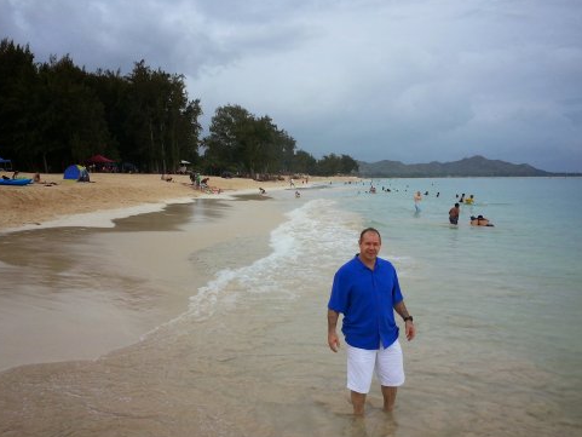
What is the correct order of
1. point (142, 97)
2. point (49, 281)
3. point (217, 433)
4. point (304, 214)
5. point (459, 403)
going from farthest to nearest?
point (142, 97) → point (304, 214) → point (49, 281) → point (459, 403) → point (217, 433)

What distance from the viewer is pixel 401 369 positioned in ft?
14.0

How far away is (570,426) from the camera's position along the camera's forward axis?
4.52m

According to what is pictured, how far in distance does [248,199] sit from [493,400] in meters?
43.9

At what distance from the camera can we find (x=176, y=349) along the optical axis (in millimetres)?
6107

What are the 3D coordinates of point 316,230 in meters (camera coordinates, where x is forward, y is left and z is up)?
(21.22, -1.25, -0.60)

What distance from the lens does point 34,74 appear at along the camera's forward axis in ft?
171

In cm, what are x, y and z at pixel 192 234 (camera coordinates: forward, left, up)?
(1776, 405, -65)

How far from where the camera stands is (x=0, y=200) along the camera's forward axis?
21.5 m

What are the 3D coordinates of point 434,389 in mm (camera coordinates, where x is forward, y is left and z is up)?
(5211, -1742, -2065)

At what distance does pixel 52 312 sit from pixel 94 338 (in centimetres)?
131

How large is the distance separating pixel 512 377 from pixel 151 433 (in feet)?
14.9

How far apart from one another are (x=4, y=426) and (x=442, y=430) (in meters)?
4.15

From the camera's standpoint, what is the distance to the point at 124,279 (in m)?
9.72

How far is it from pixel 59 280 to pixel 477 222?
23.4 meters

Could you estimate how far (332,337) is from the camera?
13.8 feet

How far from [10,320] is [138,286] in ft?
9.49

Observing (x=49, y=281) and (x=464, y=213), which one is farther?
(x=464, y=213)

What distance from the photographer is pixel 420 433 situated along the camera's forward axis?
424 cm

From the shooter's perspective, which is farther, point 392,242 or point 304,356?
point 392,242

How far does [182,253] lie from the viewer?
1341 centimetres

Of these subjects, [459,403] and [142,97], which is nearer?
[459,403]

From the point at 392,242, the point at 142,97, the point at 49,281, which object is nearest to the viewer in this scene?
the point at 49,281
